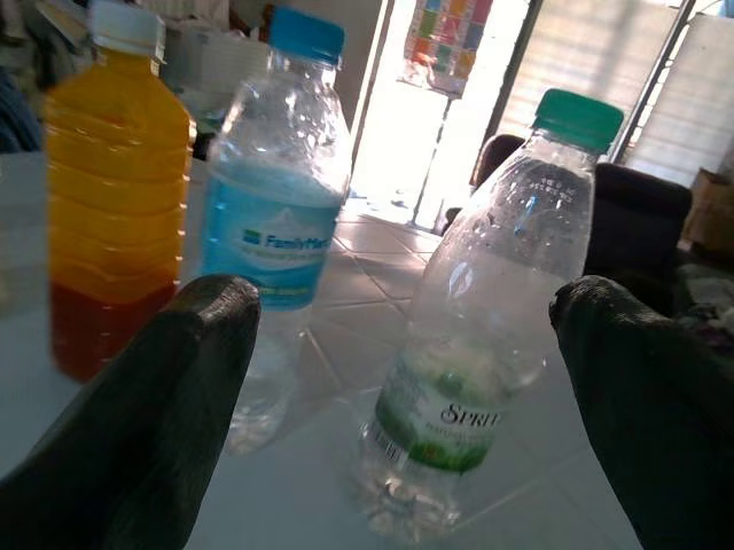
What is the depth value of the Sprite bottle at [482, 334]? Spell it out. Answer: One hundred seventy-six millimetres.
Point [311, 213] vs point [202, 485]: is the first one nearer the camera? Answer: No.
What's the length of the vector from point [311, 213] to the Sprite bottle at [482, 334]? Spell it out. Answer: Eighty-seven millimetres.
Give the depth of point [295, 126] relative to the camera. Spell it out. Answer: One hundred eighty-nine millimetres.
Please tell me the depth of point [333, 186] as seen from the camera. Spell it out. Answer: Two hundred three millimetres.
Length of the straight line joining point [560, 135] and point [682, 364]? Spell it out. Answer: One hundred twenty-three millimetres.
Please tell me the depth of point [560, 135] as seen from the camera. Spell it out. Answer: One hundred sixty-eight millimetres.
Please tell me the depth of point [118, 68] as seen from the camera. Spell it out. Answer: Two hundred twelve millimetres.
